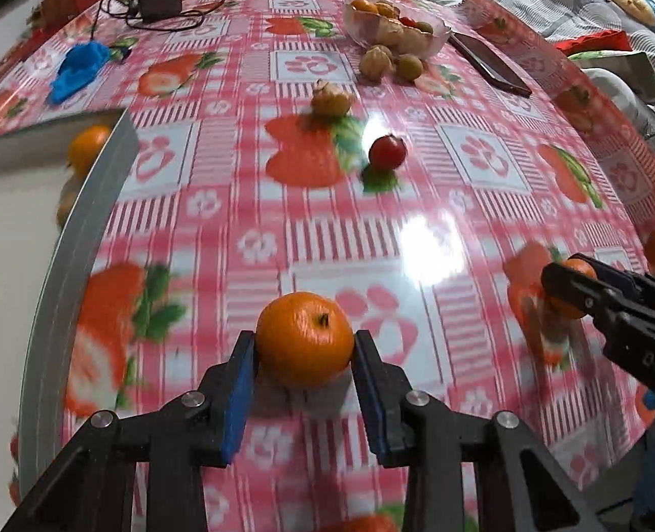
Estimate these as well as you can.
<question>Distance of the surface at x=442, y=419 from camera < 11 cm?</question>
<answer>yep</answer>
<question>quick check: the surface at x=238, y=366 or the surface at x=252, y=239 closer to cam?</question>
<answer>surface at x=238, y=366</answer>
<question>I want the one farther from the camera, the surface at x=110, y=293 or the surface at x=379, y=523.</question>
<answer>surface at x=110, y=293</answer>
